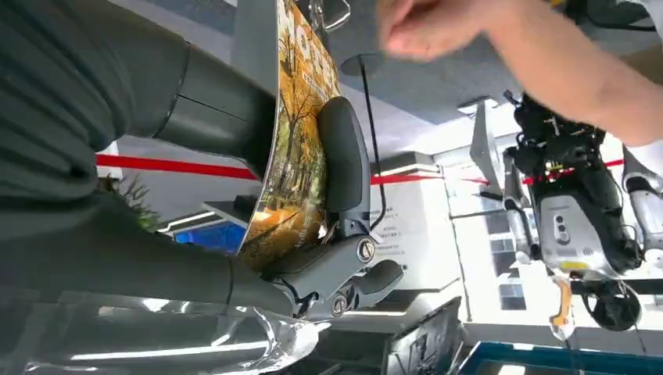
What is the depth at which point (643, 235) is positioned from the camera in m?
1.339

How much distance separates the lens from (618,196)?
4.909 ft

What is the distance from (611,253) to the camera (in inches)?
56.99

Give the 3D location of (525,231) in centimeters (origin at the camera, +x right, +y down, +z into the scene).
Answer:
(106.0, 23.0, 184.7)

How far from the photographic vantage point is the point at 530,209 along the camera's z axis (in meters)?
1.867

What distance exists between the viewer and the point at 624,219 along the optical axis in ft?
4.937

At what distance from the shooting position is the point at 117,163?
0.826 meters

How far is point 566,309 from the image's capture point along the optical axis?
1.561 meters

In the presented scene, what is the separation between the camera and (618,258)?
1.438 metres

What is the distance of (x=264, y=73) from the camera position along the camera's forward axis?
1241 mm
